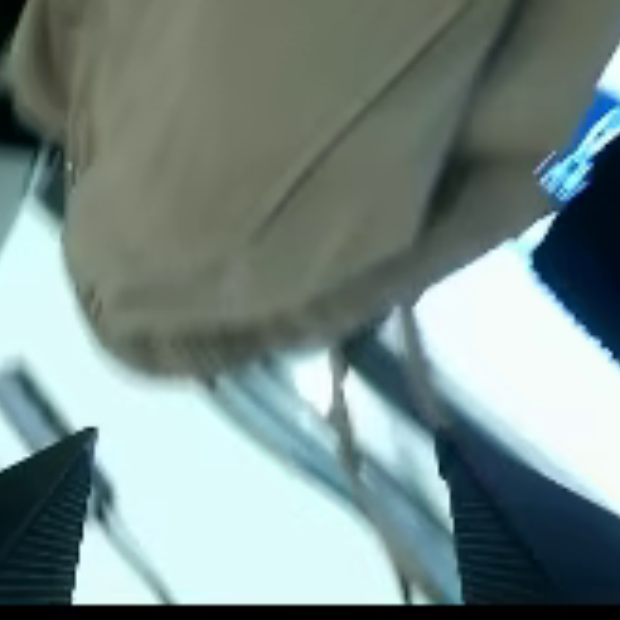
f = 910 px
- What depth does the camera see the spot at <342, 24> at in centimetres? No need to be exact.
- 33 cm
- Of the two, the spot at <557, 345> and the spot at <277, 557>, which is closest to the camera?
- The spot at <557, 345>
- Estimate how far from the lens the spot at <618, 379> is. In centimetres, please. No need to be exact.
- 35 cm
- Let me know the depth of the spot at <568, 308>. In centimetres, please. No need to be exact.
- 35 cm
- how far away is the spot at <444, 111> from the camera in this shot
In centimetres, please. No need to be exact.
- 33 cm
